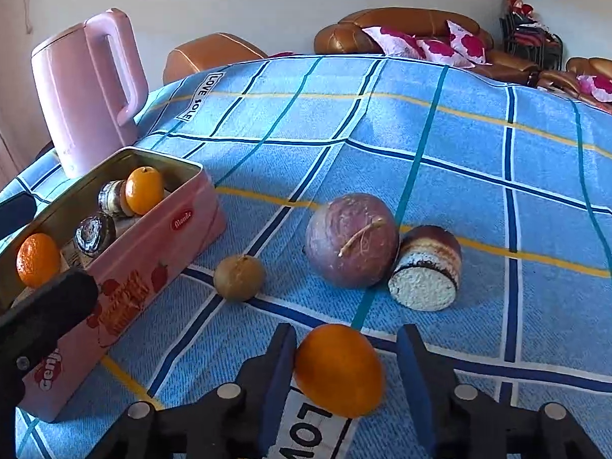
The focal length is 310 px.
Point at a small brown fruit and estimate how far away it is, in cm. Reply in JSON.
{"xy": [240, 277], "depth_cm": 15.2}
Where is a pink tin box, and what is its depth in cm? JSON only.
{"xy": [139, 268], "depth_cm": 14.8}
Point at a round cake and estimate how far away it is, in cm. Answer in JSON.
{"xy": [424, 276], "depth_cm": 13.6}
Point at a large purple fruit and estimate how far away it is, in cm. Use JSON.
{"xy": [351, 248], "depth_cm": 13.4}
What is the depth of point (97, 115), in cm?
28.5
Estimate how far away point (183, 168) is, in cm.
19.5
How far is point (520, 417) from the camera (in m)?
0.06
